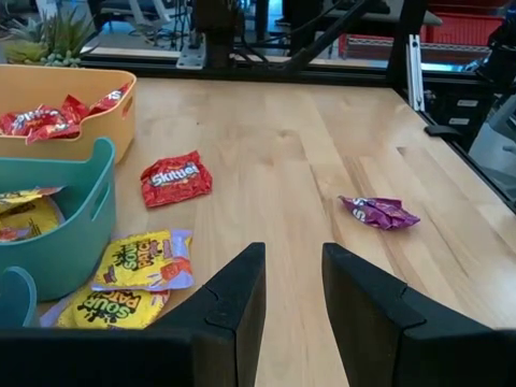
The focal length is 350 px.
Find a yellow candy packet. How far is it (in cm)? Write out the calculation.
Pixel: (144, 261)
Opposite edges: (101, 260), (188, 260)
Size in pixels = 188 − 101 = 87 px
Actual size ≈ 7.3 cm
Distance = focal length × actual size / size in pixels = 350 × 7.3 / 87 = 29.4 cm
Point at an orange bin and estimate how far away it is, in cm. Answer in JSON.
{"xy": [3, 87], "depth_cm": 45.6}
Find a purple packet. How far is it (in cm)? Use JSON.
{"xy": [378, 211], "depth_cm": 37.2}
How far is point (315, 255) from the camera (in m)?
0.334
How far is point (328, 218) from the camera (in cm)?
37.8
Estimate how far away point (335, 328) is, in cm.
9.1
